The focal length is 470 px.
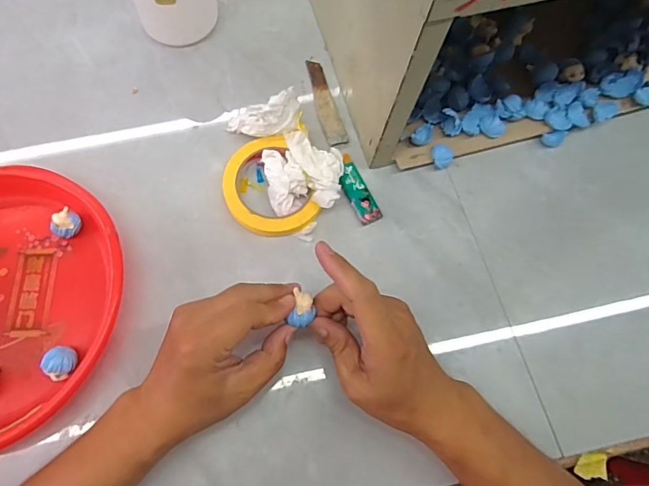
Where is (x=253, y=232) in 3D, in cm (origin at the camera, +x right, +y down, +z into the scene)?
(-7.2, -1.2, 46.4)

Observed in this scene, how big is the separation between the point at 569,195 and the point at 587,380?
0.178 metres

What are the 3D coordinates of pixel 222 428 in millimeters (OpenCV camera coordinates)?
(-90, 160, 416)

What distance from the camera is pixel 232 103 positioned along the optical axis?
0.513 m

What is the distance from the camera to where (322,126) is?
0.505m

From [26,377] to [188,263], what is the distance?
171 mm

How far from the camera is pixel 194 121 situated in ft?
1.637

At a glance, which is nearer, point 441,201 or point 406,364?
point 406,364

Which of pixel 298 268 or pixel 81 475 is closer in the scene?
pixel 81 475

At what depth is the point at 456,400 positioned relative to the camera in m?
0.379

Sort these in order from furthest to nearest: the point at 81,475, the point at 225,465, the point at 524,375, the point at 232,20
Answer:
the point at 232,20
the point at 524,375
the point at 225,465
the point at 81,475

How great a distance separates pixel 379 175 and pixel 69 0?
1.471ft

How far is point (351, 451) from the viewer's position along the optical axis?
1.384 feet

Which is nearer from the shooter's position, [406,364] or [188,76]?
[406,364]

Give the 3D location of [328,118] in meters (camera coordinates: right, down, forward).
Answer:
(0.003, -0.139, 0.510)

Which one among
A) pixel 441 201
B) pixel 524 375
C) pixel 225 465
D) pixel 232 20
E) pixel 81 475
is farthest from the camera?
pixel 232 20

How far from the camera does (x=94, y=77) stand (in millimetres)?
508

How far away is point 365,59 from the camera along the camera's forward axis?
0.426 m

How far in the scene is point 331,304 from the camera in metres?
0.375

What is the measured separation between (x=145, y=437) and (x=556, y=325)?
1.200ft

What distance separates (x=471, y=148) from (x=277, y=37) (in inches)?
10.44

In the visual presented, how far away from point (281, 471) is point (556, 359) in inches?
10.34

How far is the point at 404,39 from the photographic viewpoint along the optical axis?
0.333 meters
